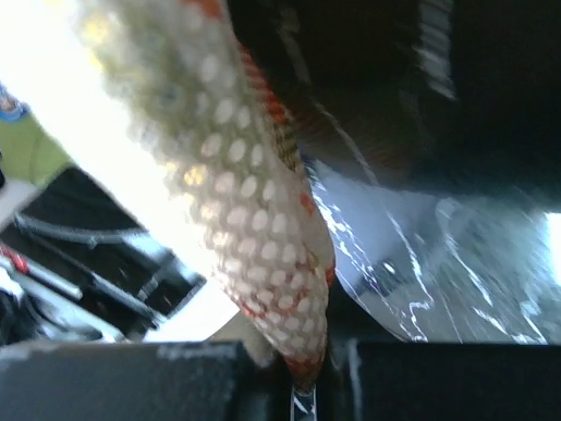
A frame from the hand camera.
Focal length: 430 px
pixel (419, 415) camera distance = 3.0 cm
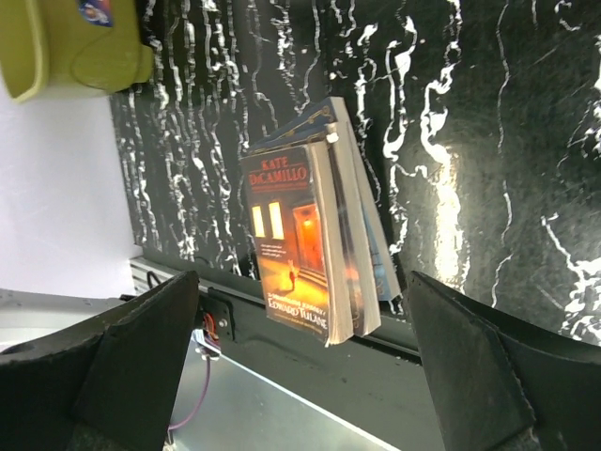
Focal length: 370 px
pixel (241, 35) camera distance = 45.8 cm
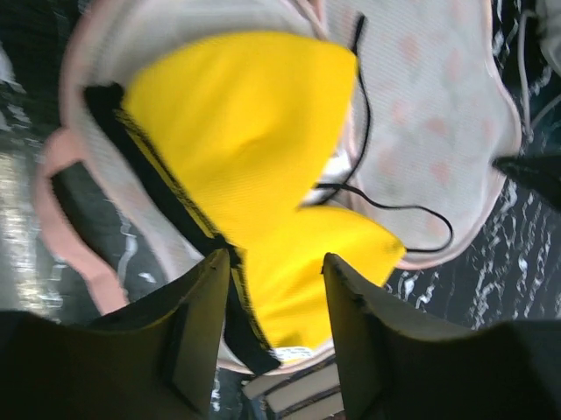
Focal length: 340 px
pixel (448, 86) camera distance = 32.1 cm
